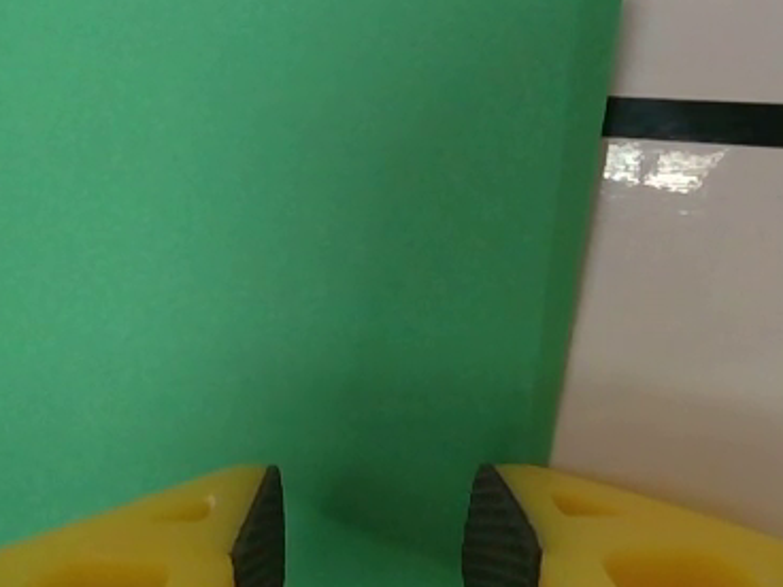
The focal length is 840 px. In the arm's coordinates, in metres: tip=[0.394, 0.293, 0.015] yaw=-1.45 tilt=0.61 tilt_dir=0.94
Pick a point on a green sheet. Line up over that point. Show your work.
Green sheet: pixel (262, 198)
Going straight down, the gripper lands at: (396, 497)
Error right in the image: about -0.016 m
Error up in the image: about 0.034 m
Image right, in the arm's axes = (cos(yaw), sin(yaw)) = (cos(-1.45), sin(-1.45)) = (0.121, -0.993)
Image up, in the arm's axes = (-sin(yaw), cos(yaw)) = (0.993, 0.121)
Move = error right * image right + error up * image up = -0.016 * (0.121, -0.993) + 0.034 * (0.993, 0.121) = (0.032, 0.020) m
Target = tip + move = (0.394, 0.293) + (0.032, 0.020) = (0.426, 0.313) m
Length of the move = sqrt(0.032^2 + 0.020^2) = 0.038 m
Already lined up (within 0.02 m)? 0.038 >= 0.02, so no
